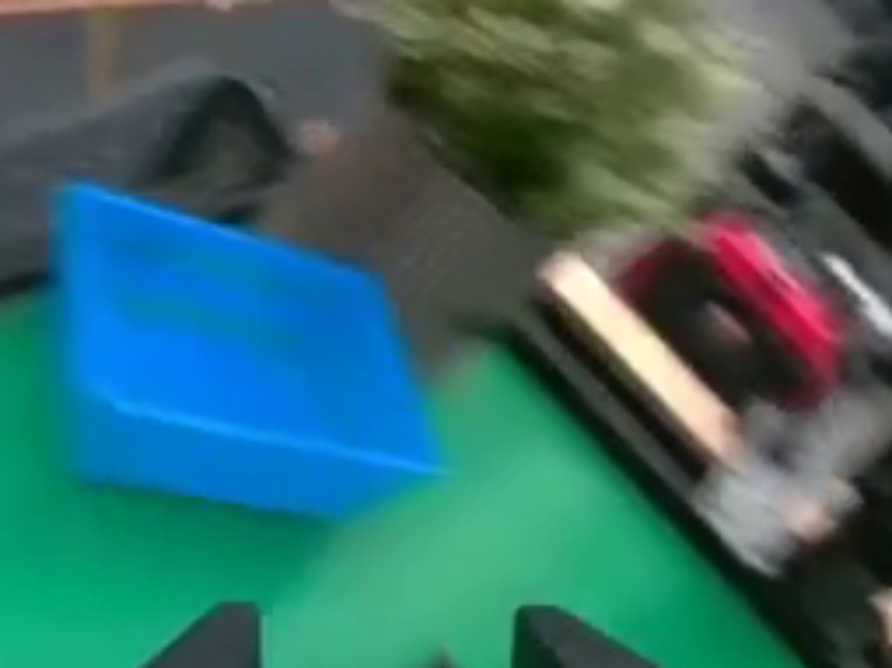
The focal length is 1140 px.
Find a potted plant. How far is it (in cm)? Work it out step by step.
Position in the image: (533, 145)
Endpoints: (378, 30), (672, 212)
Size in pixels = sqrt((672 - 378)**2 + (212 - 30)**2) = 346 px
True size ~ 15.1 cm
Depth = focal length * true size / size in pixels = 1140 * 15.1 / 346 = 49.8 cm
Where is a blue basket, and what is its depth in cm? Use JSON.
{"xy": [246, 393], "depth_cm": 51.0}
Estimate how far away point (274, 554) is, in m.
0.461
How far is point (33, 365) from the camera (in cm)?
44.9
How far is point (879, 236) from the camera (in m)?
0.957
